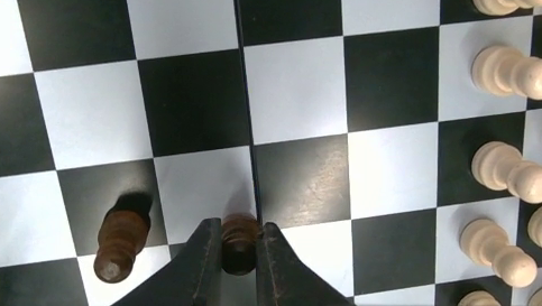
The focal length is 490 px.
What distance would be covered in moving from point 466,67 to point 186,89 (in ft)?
0.300

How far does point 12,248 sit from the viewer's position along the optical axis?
158 mm

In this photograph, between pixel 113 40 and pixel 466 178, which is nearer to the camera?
pixel 113 40

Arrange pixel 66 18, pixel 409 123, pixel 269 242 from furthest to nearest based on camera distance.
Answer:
1. pixel 409 123
2. pixel 66 18
3. pixel 269 242

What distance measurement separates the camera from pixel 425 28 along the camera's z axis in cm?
15.8

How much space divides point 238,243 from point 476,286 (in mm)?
106

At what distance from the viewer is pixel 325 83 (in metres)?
0.158

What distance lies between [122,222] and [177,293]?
75 millimetres

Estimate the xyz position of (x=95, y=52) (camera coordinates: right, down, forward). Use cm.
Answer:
(-5.3, -3.1, 14.5)

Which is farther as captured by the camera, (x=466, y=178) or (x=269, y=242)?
(x=466, y=178)

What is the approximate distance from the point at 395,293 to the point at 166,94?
0.111 m

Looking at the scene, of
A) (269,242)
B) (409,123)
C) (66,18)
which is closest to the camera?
(269,242)

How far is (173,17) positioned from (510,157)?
11.7 centimetres

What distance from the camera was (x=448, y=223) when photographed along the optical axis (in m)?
0.178

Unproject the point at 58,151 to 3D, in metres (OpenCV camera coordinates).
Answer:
(-0.068, 0.000, 0.152)

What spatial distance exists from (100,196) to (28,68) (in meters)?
0.045

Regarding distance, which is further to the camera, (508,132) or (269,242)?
(508,132)

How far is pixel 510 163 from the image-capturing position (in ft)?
0.527

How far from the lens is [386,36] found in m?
0.157

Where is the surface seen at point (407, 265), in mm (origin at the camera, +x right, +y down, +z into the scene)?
(50, 42, 181)

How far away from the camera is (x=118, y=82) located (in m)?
0.149

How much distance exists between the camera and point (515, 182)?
15.3 cm

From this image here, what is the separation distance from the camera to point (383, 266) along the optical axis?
180mm
